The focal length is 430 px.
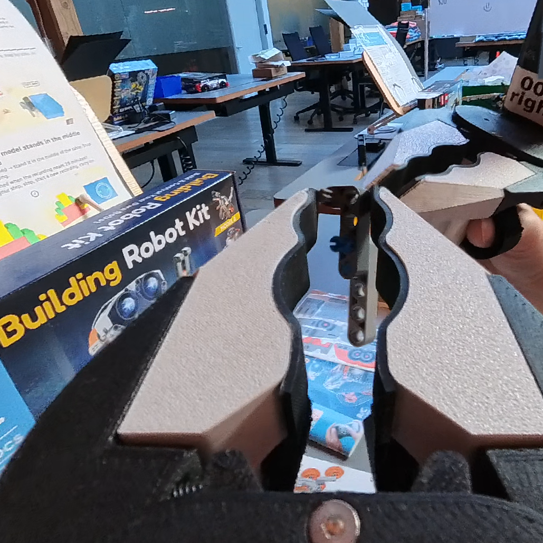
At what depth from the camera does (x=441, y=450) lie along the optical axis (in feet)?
0.213

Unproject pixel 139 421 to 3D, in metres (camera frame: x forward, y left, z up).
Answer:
(0.073, 0.019, -0.023)

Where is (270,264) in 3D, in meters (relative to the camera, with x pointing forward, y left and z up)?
(0.100, -0.001, 0.002)

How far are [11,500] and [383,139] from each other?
1.431 meters

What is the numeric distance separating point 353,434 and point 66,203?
36.2 cm

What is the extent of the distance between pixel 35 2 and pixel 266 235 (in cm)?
345.2

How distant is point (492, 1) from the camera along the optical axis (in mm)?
3038

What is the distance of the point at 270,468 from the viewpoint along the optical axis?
38.3cm

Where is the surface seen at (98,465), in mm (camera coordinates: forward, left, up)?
(69, 23, -27)

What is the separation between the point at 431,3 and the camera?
3296 millimetres

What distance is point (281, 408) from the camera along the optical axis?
7.4 centimetres

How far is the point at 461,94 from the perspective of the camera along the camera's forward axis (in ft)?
4.737

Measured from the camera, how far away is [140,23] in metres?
4.979

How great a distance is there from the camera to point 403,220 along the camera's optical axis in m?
0.108

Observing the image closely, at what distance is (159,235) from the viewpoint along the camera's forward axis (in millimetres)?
388
